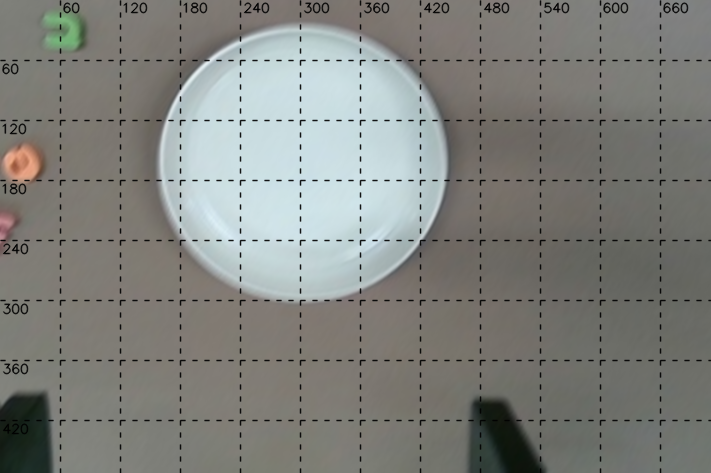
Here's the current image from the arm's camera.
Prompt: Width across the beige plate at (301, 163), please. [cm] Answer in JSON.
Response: {"estimate_cm": 19.8}

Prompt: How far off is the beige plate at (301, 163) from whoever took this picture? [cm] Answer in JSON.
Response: {"estimate_cm": 51.2}

